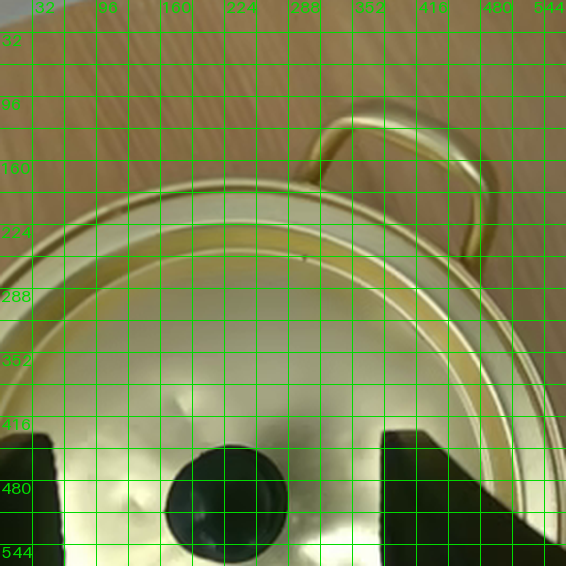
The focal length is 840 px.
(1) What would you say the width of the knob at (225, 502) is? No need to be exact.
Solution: About 0.03 meters.
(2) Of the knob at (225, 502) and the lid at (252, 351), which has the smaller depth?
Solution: The knob.
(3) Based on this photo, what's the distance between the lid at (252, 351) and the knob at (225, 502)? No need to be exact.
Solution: About 0.04 meters.
